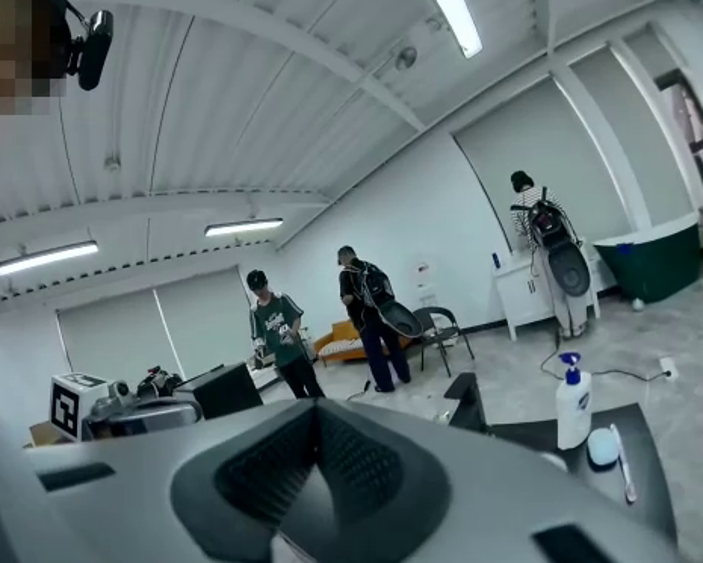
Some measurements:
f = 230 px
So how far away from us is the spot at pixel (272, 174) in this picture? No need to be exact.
2.50 metres
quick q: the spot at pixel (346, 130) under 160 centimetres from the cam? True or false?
False
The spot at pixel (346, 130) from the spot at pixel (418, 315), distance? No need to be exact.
2.18 metres
